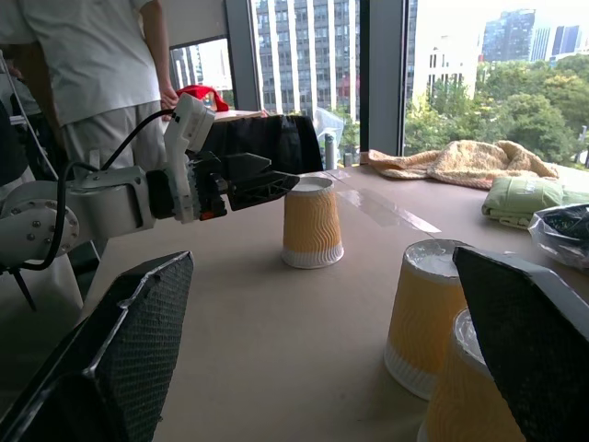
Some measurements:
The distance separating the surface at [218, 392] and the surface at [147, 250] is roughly 27 centimetres.
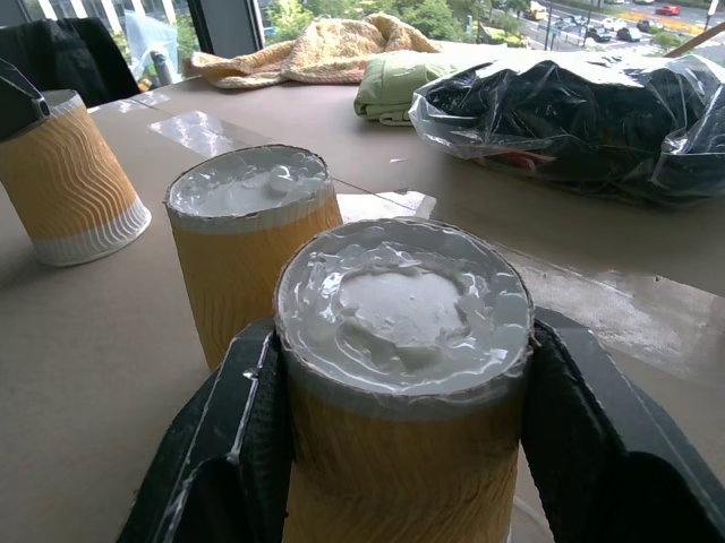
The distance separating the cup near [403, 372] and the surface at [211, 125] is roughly 44 centimetres.
